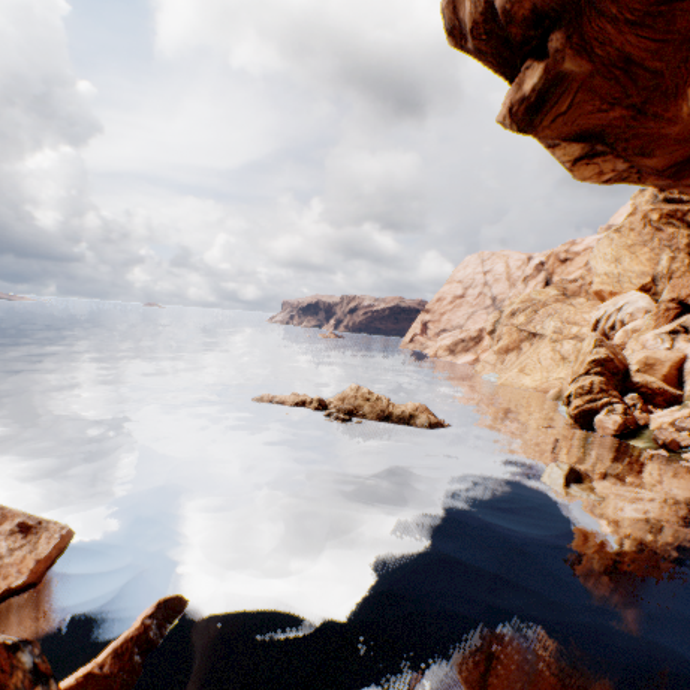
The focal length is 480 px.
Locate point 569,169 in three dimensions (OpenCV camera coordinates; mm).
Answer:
(11714, -9034, 27633)

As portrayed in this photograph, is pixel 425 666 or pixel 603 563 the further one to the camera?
pixel 603 563

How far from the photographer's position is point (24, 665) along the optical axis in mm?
4119

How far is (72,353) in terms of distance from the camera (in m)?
64.6

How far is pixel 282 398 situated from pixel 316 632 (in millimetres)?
31379

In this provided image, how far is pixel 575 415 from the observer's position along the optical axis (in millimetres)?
44245

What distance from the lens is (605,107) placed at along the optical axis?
2036 cm

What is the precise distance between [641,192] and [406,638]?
245ft

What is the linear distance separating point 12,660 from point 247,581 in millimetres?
11725

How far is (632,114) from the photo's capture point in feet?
66.3

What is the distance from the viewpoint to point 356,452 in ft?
100

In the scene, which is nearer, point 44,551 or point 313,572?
point 44,551

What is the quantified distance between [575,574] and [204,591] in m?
13.6

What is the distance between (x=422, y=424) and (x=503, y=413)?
44.1 ft

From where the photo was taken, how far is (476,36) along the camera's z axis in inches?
947

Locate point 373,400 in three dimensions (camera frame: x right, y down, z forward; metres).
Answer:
(2.24, 4.94, 40.70)

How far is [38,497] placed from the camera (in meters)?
19.1

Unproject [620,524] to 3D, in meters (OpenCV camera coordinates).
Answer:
(12.90, 8.64, 23.12)

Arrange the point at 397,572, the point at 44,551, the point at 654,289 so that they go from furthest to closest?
the point at 654,289, the point at 397,572, the point at 44,551

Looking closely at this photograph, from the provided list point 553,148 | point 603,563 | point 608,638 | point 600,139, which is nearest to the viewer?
point 608,638

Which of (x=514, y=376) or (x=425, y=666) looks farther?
(x=514, y=376)

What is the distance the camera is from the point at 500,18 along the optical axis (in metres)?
21.8

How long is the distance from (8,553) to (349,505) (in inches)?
544
